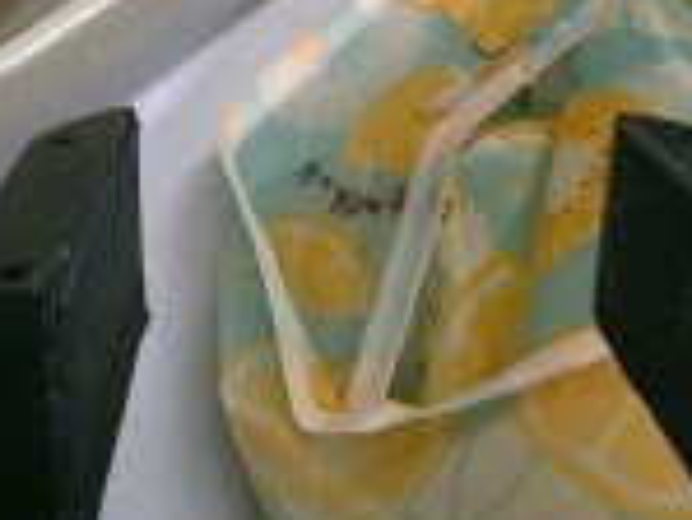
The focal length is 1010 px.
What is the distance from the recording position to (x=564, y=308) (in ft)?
0.533

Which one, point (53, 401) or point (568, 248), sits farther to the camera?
point (568, 248)

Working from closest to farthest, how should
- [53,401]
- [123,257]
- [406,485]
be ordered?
[53,401]
[123,257]
[406,485]

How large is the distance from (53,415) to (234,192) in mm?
125

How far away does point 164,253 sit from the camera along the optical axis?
0.201m

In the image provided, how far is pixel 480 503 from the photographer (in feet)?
0.467

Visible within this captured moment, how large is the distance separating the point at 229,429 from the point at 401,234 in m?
0.049

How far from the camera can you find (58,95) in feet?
0.656

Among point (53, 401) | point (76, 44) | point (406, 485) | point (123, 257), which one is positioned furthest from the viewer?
point (76, 44)

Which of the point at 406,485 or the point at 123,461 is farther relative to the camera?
the point at 123,461

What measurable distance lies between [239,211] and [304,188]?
0.014 meters

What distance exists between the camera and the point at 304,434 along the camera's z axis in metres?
0.167

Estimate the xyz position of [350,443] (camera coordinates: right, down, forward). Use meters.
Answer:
(0.000, 0.028, 0.161)

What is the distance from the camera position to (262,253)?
186 mm

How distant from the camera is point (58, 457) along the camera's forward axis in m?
0.076

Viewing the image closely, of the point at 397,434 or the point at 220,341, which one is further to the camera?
the point at 220,341

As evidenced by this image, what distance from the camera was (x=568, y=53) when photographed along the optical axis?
209mm

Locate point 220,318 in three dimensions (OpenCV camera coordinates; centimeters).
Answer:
(-2.4, 1.0, 18.7)

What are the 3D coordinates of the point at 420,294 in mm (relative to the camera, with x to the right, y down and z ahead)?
(13, 6, 180)

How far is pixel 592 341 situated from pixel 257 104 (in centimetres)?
9.4

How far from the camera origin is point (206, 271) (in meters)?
0.203

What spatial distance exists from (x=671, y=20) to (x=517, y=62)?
3.2 cm

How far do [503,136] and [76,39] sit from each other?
0.083m
